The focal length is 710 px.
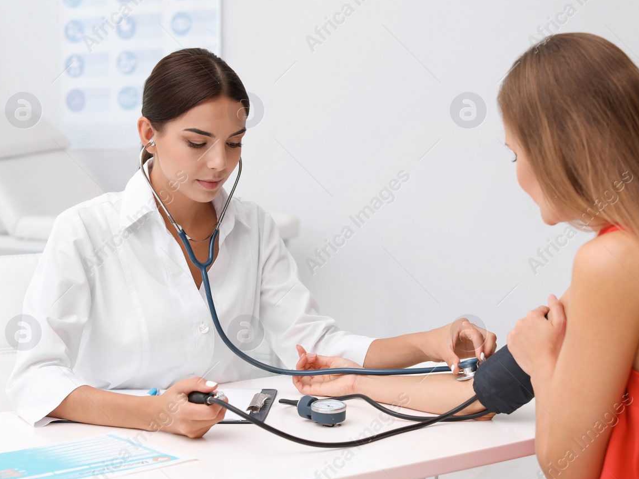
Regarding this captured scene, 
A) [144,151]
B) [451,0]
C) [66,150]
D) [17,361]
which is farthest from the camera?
[66,150]

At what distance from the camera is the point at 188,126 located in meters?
1.34

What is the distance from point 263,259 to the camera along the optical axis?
150 centimetres

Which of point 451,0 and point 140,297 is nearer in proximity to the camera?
point 140,297

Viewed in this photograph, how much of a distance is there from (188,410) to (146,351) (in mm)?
403

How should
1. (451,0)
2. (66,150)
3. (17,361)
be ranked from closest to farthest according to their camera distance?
(17,361)
(451,0)
(66,150)

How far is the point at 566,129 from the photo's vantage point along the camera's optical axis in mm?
844

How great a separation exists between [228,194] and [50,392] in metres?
0.57

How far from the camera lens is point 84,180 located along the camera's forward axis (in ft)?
11.3

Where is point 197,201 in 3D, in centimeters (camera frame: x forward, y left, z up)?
(142, 24, 8)

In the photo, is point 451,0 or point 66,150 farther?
point 66,150

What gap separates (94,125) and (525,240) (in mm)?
2109

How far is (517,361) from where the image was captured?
0.93 meters

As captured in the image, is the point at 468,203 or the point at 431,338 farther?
the point at 468,203

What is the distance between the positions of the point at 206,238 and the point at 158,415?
0.53 m

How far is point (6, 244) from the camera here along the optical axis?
3.08 meters

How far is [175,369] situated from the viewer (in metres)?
1.32

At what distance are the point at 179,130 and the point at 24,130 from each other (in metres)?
2.31

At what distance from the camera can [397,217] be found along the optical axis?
308cm

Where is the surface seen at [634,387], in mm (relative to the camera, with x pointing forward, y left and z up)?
(823, -371, -174)

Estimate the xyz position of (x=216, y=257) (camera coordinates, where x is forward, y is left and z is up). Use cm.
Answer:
(138, 20, -3)

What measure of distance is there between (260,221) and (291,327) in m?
0.23

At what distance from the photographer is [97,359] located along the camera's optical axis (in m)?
1.30
